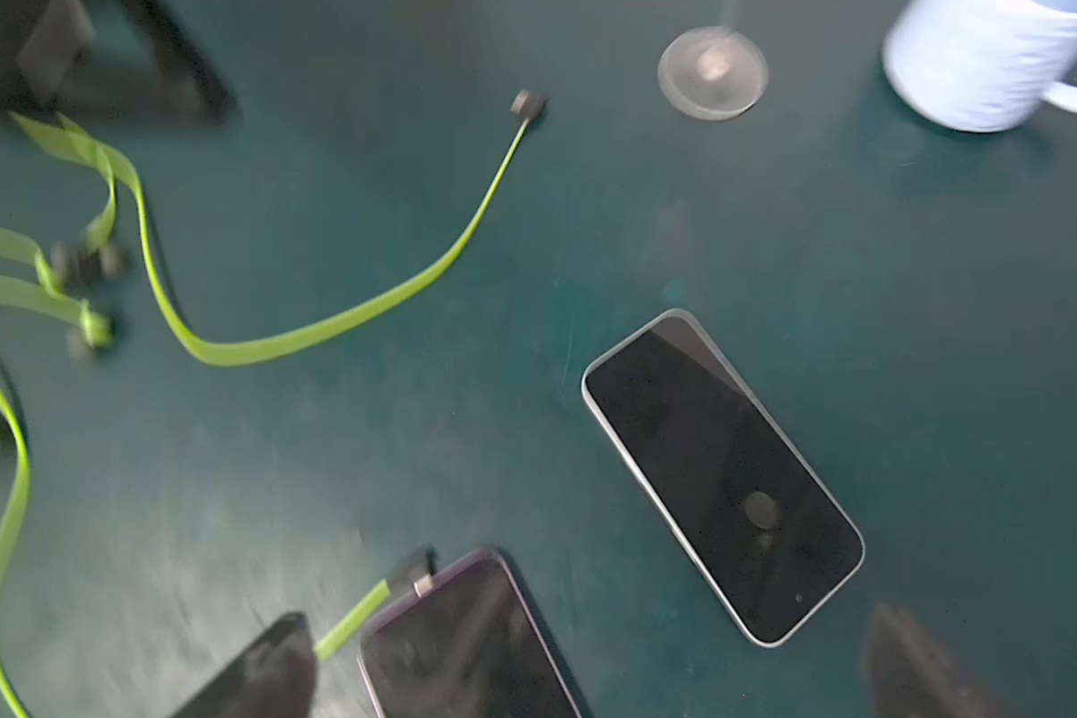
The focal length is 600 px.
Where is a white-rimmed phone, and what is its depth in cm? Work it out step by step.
Location: (772, 540)
Edges: (665, 517), (782, 434)
Apparent size = sqrt((782 - 665)**2 + (517 - 434)**2) = 143 px
True size ~ 7.4 cm
Depth = focal length * true size / apparent size = 600 * 7.4 / 143 = 31.0 cm
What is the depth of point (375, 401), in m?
0.320
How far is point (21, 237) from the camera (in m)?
0.351
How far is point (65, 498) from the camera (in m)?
0.295
